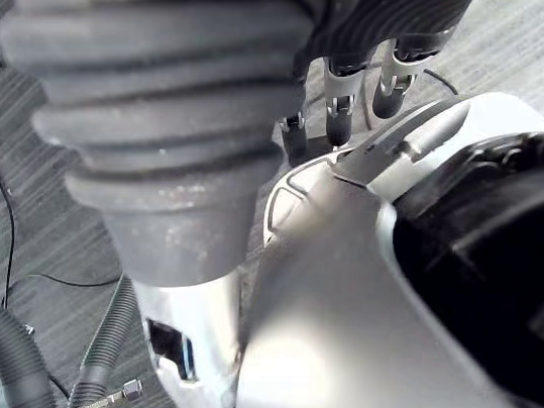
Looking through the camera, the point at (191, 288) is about 5.8 cm away.
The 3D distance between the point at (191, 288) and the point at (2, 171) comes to 83.2 cm.
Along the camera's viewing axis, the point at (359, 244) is 6.5 cm out.
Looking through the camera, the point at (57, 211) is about 64.3 cm away.
